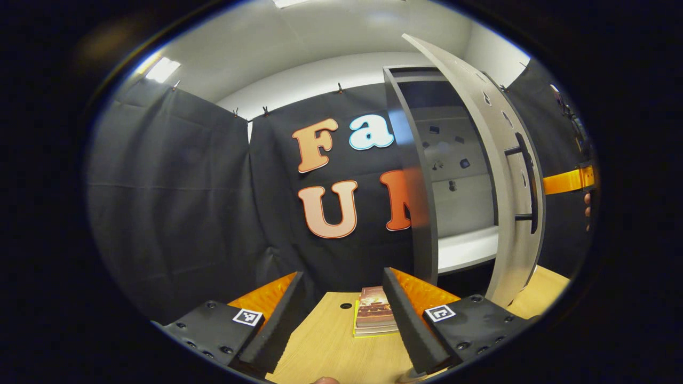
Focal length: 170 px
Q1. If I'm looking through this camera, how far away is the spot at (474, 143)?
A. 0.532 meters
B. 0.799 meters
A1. A.

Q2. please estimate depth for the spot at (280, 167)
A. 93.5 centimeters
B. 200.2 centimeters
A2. A.

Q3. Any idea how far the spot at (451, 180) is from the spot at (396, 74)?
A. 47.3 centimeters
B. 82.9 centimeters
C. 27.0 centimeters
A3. A.

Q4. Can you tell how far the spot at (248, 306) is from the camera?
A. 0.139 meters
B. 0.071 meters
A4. B.

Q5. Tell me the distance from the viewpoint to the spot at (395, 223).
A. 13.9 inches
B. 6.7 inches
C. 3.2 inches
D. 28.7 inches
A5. D.

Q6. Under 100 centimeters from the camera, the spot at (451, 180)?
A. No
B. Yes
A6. B.

